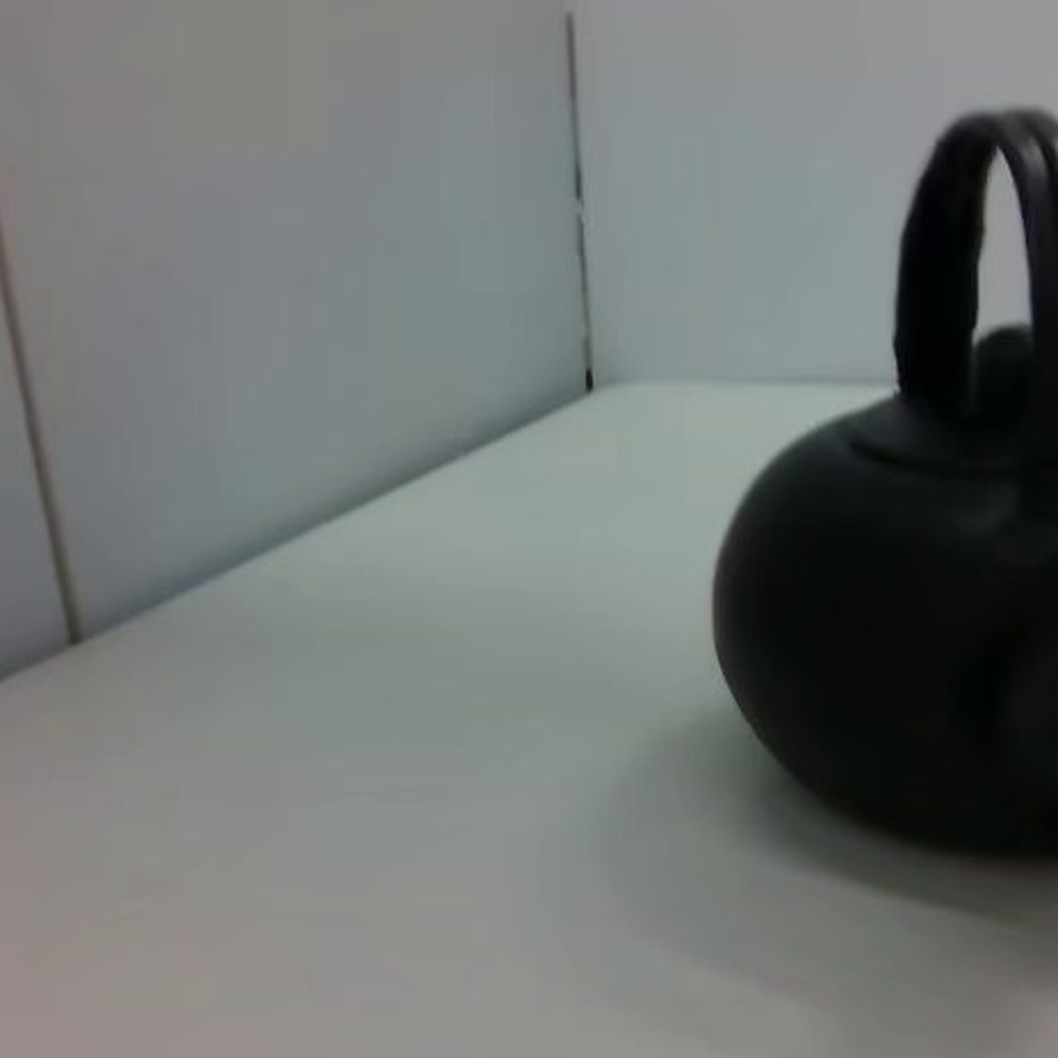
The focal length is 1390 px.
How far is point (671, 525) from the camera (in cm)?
54.7
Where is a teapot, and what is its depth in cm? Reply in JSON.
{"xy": [951, 662], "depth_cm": 27.4}
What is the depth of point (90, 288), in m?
0.483
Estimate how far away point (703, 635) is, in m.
0.440
